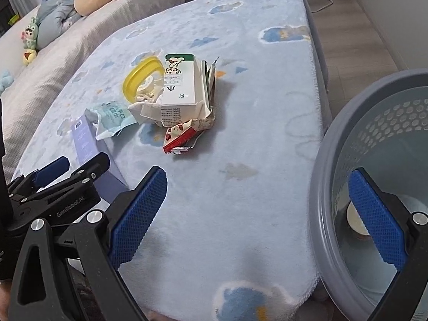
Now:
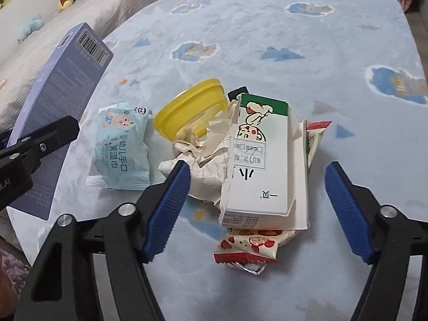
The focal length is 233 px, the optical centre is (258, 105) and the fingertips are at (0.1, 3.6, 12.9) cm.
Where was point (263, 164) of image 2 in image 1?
[180, 83]
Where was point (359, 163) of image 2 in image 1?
[251, 82]
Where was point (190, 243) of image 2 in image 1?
[152, 156]
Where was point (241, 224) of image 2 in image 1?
[172, 116]
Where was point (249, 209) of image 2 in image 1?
[173, 103]
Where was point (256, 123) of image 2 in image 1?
[175, 66]
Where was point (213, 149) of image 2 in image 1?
[157, 93]
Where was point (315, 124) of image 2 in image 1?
[221, 71]
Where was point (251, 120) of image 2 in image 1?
[172, 65]
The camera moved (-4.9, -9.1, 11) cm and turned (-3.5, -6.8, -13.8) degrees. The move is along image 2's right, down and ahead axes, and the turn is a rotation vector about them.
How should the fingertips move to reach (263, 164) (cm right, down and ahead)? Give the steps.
In image 1: (180, 83)
Lens distortion: small
With the camera's turn undone = (180, 83) rotated by (3.5, 6.8, 13.8) degrees = (218, 55)
Parallax in y = 55 - 164 = -109 px
Pixels from centre = 55 - 105 = -50 px
Depth = (focal length * move down - pixels from centre * move ahead) / parallax = (233 * (-9.1) - (-50) * 11) / (-109) = (-2120.3 - (-550)) / (-109) = -1570.3 / (-109) = 14.4 cm
Right of the camera = (x - centre x) * depth / focal length = (263 - 258) * 14.4 / 233 = 0.3 cm
Down from the camera = (y - centre y) * depth / focal length = (164 - 105) * 14.4 / 233 = 3.6 cm
From the fingertips = (right, down, depth) - fingertips = (0.3, 3.6, 14.4) - (0.1, 3.6, 12.9) = (0.2, 0.0, 1.5) cm
Between the fingers? maybe
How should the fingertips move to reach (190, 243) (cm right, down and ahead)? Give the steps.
In image 1: (152, 156)
Lens distortion: too large to triangulate
Depth ~ 15.1 cm
Right of the camera ~ -5.2 cm
Down from the camera ~ 10.6 cm
From the fingertips = (right, down, depth) - fingertips = (-5.2, 10.6, 15.1) - (0.1, 3.6, 12.9) = (-5.3, 7.0, 2.2) cm
Between the fingers? no
